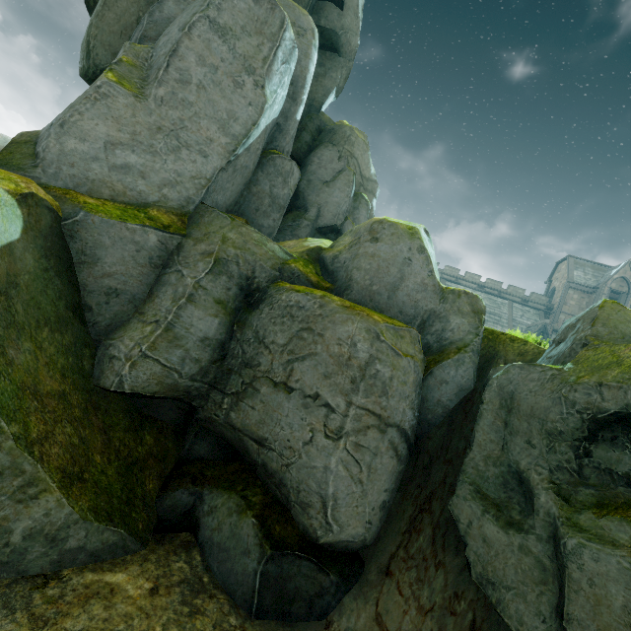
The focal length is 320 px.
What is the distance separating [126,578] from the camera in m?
5.27

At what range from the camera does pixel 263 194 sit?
1159 cm

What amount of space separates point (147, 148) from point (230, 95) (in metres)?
2.85

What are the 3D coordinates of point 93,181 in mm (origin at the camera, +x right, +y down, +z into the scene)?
(-5222, -3138, 7410)

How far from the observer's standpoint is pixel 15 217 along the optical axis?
5488 mm

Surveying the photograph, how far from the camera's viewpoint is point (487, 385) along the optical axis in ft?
20.5

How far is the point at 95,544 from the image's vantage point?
5.27 meters

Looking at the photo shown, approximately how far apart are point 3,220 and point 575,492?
9.91 meters

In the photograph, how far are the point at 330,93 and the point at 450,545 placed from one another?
18.4 metres

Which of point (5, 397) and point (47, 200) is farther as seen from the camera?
point (47, 200)

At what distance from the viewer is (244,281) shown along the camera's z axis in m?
7.69

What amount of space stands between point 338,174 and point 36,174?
11.1 metres

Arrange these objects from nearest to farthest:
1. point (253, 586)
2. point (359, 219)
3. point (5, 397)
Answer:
1. point (5, 397)
2. point (253, 586)
3. point (359, 219)

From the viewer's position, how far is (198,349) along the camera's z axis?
6.84m

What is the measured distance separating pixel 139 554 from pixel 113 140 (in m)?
8.94

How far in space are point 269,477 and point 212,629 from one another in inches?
93.2

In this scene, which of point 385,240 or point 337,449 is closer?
point 337,449

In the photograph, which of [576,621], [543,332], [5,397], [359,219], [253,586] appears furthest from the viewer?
[543,332]

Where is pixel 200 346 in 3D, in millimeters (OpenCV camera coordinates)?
(-2500, 676, 6867)

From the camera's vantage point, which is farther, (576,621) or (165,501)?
(165,501)

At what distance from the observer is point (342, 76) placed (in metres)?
16.1

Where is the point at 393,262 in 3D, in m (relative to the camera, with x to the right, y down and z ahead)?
(1.97, -1.33, 7.93)

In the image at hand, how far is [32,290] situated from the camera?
5.65 meters
